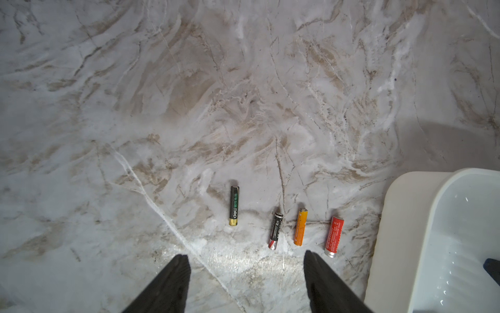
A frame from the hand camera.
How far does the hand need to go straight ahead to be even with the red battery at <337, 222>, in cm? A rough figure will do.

The red battery at <337, 222>: 11 cm.

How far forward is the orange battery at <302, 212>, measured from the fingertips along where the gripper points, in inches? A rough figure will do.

The orange battery at <302, 212>: 4 in.

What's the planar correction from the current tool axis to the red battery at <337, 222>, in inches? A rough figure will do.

Aligning the claw with the red battery at <337, 222> in the tool frame takes 5 in right and 3 in down.

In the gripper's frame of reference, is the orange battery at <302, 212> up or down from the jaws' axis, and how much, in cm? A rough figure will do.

For the arm to point straight at the orange battery at <302, 212>, its up/down shift in the gripper's frame is 6 cm down.

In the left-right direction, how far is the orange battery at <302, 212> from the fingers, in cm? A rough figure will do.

7 cm right, roughly.

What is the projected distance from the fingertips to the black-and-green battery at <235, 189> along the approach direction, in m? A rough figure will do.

The black-and-green battery at <235, 189> is 0.11 m ahead.

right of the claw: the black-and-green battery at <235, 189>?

no

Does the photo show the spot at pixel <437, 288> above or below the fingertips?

The spot at pixel <437, 288> appears below the fingertips in the photo.

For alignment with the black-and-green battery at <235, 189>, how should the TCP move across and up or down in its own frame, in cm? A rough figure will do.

Move the gripper 1 cm left and 3 cm down.

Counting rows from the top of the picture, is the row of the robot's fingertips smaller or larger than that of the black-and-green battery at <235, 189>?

The row number is larger for the robot's fingertips.

